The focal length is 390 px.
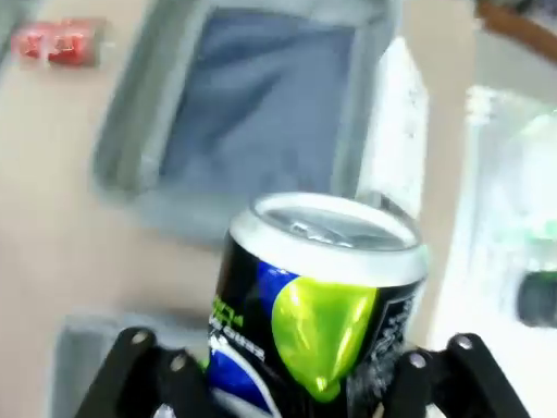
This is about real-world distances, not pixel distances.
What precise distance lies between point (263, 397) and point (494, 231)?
0.496 m

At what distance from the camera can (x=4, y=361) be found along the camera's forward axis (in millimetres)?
357

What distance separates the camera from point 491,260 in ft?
1.589

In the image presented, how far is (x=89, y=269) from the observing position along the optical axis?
373 mm

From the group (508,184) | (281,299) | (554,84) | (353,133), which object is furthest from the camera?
(554,84)

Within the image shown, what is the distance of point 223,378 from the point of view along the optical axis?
99 mm

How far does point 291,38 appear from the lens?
40.6 cm

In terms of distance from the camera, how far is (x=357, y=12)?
0.391 meters

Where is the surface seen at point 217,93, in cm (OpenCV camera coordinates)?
(-6.4, -12.1, 39.7)

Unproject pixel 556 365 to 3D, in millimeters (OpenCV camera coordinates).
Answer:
(401, 224, 437)

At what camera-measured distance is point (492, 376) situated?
9.2 cm

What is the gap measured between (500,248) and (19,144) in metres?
0.645

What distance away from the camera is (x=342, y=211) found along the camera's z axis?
0.115 meters

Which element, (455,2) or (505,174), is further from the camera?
(505,174)

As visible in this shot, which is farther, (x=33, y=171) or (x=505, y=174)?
(x=505, y=174)

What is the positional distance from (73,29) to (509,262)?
635mm

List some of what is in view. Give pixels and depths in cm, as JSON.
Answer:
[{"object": "dark can", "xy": [313, 309], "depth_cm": 8.7}, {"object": "basket", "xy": [140, 134], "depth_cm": 35.4}]

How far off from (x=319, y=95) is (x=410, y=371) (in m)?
0.333
